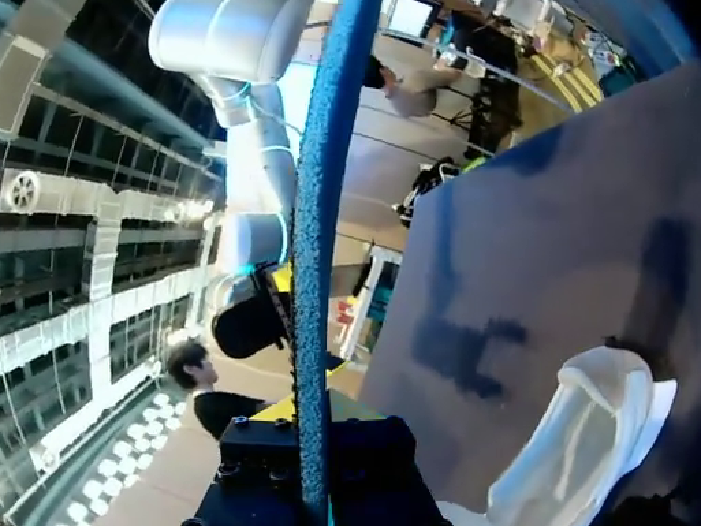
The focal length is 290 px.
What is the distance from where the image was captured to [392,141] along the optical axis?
6.629 ft

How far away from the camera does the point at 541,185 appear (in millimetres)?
346

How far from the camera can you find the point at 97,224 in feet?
10.191

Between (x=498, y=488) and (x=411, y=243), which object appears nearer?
(x=498, y=488)

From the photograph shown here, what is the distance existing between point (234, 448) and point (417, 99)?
1934mm

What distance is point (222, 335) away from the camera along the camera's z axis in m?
0.306

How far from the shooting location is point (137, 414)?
14.164 ft

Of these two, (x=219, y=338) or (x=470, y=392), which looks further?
(x=470, y=392)

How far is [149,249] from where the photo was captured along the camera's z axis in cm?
498.1

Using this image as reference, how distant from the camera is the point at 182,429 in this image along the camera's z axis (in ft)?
6.177

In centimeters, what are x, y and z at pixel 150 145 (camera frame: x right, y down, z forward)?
(-369.8, -233.3, 420.8)

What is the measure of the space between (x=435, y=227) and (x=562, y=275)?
0.490 m

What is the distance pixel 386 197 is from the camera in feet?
7.079

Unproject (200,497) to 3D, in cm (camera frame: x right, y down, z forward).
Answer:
(-100.9, 165.5, 131.7)

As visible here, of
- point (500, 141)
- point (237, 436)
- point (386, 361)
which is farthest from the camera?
point (500, 141)

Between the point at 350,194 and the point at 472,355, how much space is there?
185.2 centimetres

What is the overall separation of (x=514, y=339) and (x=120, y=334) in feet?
21.792

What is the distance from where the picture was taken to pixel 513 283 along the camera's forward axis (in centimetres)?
37.7

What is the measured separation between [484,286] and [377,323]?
158.0 cm

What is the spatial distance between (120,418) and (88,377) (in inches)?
58.39

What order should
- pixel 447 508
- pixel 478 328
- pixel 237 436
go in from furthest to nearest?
pixel 478 328 → pixel 447 508 → pixel 237 436

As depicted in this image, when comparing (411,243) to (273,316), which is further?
(411,243)

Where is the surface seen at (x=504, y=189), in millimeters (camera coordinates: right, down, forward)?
(276, -132, 450)
